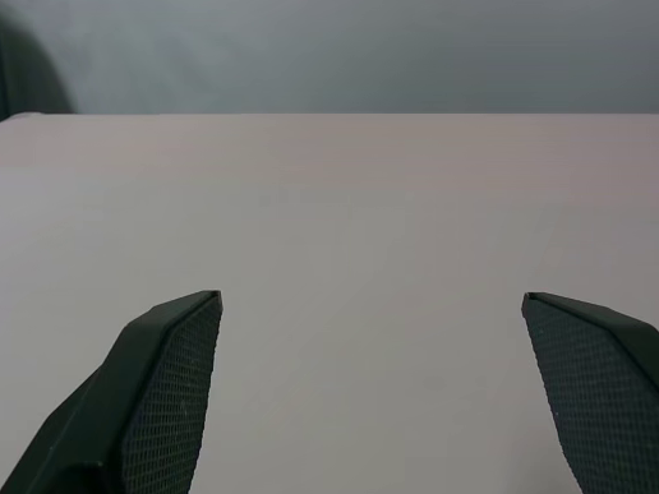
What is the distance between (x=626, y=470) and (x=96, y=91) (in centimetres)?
98.7

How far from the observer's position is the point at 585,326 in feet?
0.27

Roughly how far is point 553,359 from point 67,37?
3.213 ft

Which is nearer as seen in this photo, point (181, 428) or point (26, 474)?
point (26, 474)

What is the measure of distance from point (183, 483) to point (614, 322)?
0.233 feet

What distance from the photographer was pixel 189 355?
0.268 ft

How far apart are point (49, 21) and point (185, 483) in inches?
38.82

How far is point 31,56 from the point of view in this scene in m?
0.89

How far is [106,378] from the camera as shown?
0.07 m

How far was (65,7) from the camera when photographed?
0.82 metres

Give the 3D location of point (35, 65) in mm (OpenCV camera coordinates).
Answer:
(-532, -328, 896)

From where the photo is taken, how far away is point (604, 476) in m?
0.07

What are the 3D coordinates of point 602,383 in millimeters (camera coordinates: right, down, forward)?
(41, 21, 77)

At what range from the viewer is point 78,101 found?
91.2 centimetres

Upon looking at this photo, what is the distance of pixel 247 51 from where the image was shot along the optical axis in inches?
31.28

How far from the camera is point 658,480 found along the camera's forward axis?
6.5 centimetres

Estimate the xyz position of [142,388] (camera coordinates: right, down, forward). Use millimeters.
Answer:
(-24, 18, 64)

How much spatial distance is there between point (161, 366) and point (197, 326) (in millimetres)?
18
